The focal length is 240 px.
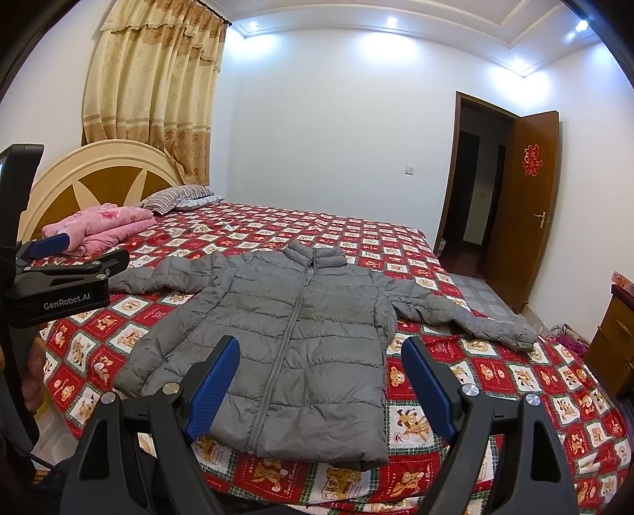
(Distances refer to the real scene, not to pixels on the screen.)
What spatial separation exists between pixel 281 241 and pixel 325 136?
1.79 metres

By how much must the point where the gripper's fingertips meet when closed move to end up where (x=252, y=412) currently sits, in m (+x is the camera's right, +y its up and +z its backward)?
(-0.090, -0.149, -0.149)

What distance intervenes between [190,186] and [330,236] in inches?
47.05

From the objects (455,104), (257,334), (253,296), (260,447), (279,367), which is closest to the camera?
(260,447)

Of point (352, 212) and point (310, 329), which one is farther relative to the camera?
point (352, 212)

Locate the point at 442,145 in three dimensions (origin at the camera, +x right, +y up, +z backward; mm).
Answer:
(1246, 1295, -2011)

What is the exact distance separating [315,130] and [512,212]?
227.6cm

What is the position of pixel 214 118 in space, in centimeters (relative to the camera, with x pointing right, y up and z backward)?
(-107.8, 159.0, -197.1)

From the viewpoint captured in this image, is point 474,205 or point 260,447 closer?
point 260,447

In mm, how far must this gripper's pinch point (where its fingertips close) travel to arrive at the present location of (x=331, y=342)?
275

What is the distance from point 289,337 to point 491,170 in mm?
4556

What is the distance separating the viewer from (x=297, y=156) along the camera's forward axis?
2350 mm

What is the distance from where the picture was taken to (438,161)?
2088 millimetres

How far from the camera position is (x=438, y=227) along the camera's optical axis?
2.35 metres

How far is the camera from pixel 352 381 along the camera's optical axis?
0.31m

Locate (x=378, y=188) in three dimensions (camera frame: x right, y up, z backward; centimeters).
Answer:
(59.3, 85.5, -232.3)

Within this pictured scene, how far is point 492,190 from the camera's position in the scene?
3.33 m

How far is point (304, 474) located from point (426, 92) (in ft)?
9.39

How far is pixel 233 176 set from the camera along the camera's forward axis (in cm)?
254.2

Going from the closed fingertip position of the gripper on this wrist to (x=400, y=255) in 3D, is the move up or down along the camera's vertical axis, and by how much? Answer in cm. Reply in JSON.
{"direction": "up", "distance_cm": 10.6}

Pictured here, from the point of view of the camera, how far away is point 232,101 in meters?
2.16

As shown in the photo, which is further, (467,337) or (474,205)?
(474,205)

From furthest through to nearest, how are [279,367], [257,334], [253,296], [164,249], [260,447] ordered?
1. [164,249]
2. [253,296]
3. [257,334]
4. [279,367]
5. [260,447]

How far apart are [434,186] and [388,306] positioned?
7.141 feet

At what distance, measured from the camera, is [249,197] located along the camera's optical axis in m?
2.60

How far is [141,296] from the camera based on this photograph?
0.49m

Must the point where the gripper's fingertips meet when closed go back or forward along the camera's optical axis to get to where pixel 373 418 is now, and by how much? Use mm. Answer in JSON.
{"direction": "forward", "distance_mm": 121}
